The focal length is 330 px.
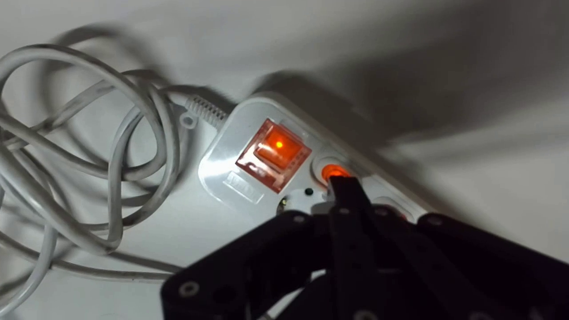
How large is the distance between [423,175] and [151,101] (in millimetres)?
187

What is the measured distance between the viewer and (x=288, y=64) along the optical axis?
20.8cm

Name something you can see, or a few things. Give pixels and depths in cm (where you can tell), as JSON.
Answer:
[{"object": "small lit orange switch", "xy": [334, 170]}, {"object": "large red main switch", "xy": [278, 150], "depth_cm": 18.7}]

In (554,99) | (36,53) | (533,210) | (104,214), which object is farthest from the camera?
(104,214)

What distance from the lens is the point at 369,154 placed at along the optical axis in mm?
222

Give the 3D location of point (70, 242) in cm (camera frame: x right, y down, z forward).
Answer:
(-17.5, 6.5, 26.3)

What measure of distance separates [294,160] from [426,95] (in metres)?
0.096

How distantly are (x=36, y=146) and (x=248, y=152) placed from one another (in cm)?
15.0

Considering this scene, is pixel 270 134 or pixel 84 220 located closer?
pixel 270 134

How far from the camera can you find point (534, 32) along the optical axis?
0.193 meters

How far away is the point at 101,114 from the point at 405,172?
21.5 cm

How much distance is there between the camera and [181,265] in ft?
0.865

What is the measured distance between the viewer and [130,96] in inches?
7.86

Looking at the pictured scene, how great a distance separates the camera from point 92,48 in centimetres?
21.4

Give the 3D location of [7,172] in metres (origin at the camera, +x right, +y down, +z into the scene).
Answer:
(-0.128, 0.005, 0.150)

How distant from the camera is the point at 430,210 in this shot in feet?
0.644

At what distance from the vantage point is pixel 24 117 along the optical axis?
0.763 ft

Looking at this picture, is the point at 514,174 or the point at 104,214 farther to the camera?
the point at 104,214
